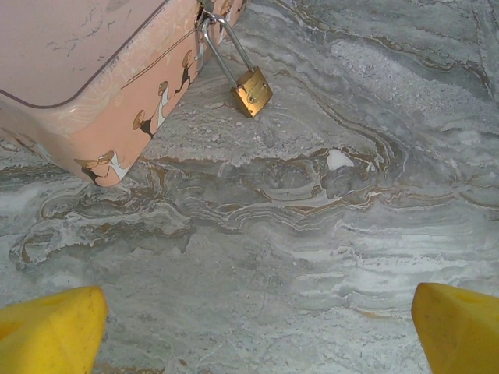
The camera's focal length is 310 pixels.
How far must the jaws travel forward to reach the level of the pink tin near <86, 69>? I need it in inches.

2.9 inches.

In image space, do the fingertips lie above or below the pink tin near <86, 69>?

Below.

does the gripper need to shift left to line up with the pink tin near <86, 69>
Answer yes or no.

Yes.

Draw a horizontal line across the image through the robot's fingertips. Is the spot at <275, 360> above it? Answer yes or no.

No.

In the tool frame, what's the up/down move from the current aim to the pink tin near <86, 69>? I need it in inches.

Up 2.4 inches.

